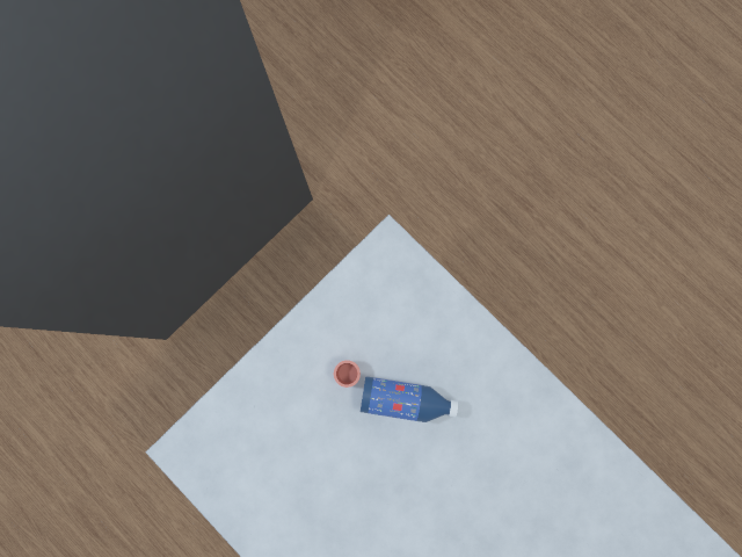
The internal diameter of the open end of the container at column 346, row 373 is 4.0 centimeters.
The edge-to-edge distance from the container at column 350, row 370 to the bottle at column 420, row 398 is 1.0 centimeters.
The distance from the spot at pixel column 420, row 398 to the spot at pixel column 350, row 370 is 15.2 centimeters.
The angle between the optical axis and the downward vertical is 8°.
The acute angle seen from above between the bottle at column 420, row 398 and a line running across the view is 9°.
